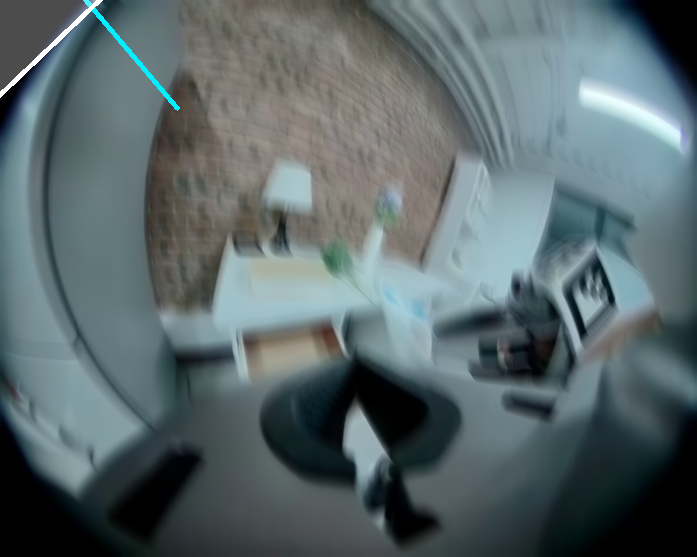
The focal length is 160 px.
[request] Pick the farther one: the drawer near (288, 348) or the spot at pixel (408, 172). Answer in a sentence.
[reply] Checking the drawer near (288, 348) against the spot at pixel (408, 172), the farther from the camera turns out to be the spot at pixel (408, 172).
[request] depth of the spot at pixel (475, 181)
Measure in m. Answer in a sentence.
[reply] Along the camera's viewing axis, the spot at pixel (475, 181) is 1.268m out.
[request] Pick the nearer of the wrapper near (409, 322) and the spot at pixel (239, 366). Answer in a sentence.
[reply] Of the wrapper near (409, 322) and the spot at pixel (239, 366), the camera is closer to the wrapper near (409, 322).
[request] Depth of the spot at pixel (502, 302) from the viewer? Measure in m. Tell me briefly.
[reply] The spot at pixel (502, 302) sits 1.533m from the camera.
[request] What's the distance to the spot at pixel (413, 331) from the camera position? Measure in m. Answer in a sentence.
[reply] The spot at pixel (413, 331) appears at a camera distance of 0.143m.
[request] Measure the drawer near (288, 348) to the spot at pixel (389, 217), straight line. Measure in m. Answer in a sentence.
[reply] The actual distance between the drawer near (288, 348) and the spot at pixel (389, 217) is close to 0.633m.
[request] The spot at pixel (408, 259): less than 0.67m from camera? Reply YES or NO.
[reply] NO
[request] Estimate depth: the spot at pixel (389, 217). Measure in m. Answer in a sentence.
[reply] The z-distance from the camera to the spot at pixel (389, 217) is 0.656m.
